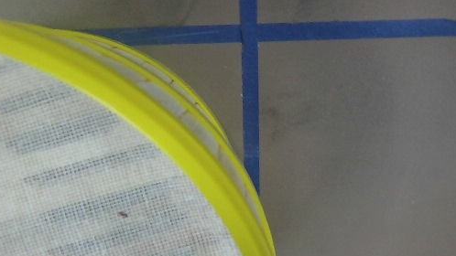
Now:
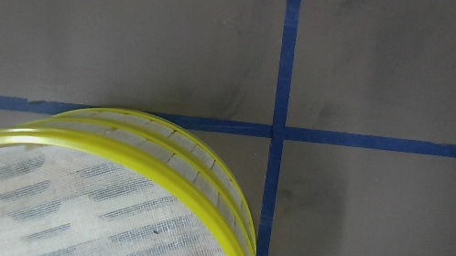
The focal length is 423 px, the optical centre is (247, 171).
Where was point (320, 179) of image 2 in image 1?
[311, 88]
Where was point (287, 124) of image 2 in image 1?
[260, 21]
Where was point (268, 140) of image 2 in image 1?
[238, 45]
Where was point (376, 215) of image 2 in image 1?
[387, 124]
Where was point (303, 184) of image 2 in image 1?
[291, 97]
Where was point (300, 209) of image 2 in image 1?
[292, 131]
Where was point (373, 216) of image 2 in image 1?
[383, 126]
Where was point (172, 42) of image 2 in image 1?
out of view
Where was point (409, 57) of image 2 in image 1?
out of view
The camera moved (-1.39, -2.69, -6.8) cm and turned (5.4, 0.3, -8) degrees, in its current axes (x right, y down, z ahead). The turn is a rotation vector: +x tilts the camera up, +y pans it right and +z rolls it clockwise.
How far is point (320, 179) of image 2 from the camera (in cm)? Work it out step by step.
In image 1: (311, 88)
Lens distortion: small
With the camera's turn undone = (311, 88) rotated by (-5.4, -0.3, 8) degrees = (316, 138)
Shift in y = 138 - 179 = -41 px
Pixels from centre = 138 - 171 = -33 px
Depth = (focal length · move down - pixels from centre · move ahead) / shift = (423 · (-2.69) - (-33) · (-6.8)) / (-41) = (-1137.87 - 224.4) / (-41) = -1362.27 / (-41) = 33.2 cm
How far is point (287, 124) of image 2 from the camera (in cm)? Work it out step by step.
In image 1: (260, 21)
Lens distortion: small
With the camera's turn undone = (260, 21) rotated by (-5.4, -0.3, 8) degrees = (275, 67)
Shift in y = 67 - 124 = -57 px
Pixels from centre = 67 - 171 = -104 px
Depth = (focal length · move down - pixels from centre · move ahead) / shift = (423 · (-2.69) - (-104) · (-6.8)) / (-57) = (-1137.87 - 707.2) / (-57) = -1845.07 / (-57) = 32.4 cm
